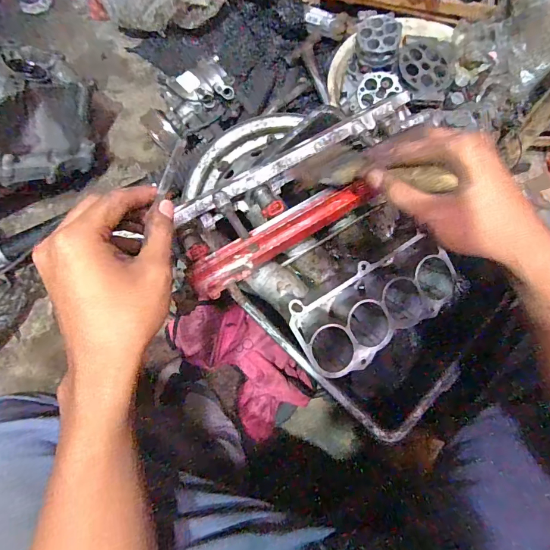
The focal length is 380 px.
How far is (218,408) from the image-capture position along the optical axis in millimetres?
703

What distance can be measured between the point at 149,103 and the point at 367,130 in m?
0.620

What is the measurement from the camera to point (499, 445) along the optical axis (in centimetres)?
38.3

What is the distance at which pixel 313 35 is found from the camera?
2.577 ft

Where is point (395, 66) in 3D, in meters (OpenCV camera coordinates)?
(0.248, -0.428, 0.734)

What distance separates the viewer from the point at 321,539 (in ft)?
1.367

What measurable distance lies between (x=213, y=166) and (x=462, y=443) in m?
0.569

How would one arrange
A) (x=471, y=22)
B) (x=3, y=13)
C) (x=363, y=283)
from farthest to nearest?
(x=3, y=13)
(x=471, y=22)
(x=363, y=283)

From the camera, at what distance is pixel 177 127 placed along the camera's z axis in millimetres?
737

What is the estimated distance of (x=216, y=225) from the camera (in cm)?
45.3

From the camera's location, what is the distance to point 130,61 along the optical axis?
0.879 metres

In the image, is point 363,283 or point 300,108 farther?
point 300,108

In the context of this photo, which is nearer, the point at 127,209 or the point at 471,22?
the point at 127,209

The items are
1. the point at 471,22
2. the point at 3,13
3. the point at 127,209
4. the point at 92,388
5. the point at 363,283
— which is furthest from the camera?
the point at 3,13

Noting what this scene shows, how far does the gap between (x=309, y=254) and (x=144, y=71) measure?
672 mm

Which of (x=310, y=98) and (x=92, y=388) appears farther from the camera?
(x=310, y=98)

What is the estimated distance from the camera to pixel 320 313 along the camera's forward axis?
19.52 inches

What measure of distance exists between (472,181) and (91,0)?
3.357ft

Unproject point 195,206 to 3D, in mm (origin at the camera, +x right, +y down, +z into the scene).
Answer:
(-85, -75, 411)

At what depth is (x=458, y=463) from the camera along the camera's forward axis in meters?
0.406

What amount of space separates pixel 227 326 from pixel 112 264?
0.446 metres

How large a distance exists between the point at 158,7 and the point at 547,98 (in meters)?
0.779

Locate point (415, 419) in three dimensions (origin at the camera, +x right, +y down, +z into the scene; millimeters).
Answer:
(168, 171, 450)
